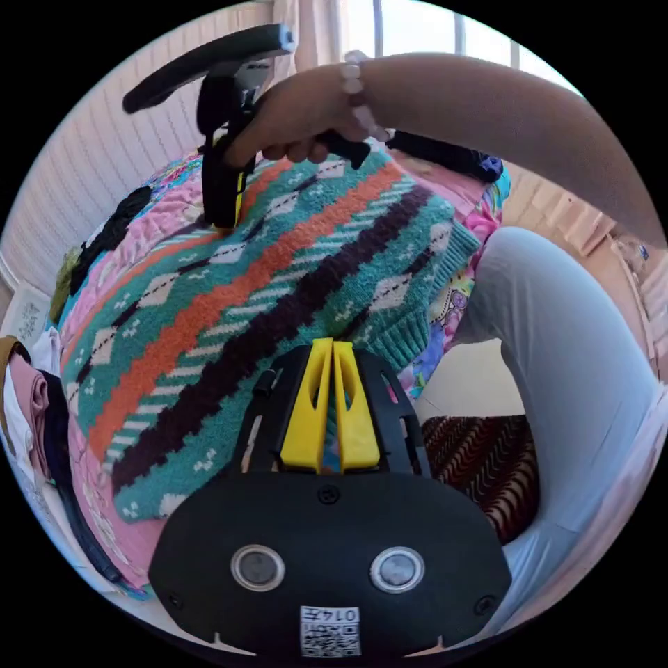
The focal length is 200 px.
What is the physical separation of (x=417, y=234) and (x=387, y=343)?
0.12 metres

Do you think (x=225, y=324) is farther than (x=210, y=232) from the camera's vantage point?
No

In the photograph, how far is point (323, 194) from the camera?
183 millimetres

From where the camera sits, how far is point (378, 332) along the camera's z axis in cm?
16.5

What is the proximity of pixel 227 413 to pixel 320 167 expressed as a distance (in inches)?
11.03

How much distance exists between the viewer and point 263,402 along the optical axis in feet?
0.26

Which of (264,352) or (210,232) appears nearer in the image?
(264,352)

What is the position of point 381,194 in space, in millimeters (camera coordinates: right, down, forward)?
(51, -171, 187)

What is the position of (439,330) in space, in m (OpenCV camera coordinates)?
(0.118, -0.013, 0.208)

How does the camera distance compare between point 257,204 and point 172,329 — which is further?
point 257,204

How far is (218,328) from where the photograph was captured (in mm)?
146

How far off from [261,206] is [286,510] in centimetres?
25.8

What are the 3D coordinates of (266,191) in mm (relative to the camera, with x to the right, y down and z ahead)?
(-85, -178, 183)

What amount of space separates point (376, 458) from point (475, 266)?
12.10 inches

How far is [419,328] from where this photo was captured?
0.17 metres

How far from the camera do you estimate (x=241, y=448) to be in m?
0.06

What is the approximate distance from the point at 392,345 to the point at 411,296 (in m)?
0.05

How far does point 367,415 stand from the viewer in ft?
0.25

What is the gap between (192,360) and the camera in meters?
0.14

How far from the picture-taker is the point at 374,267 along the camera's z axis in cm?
17.4

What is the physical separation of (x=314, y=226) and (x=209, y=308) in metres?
0.13
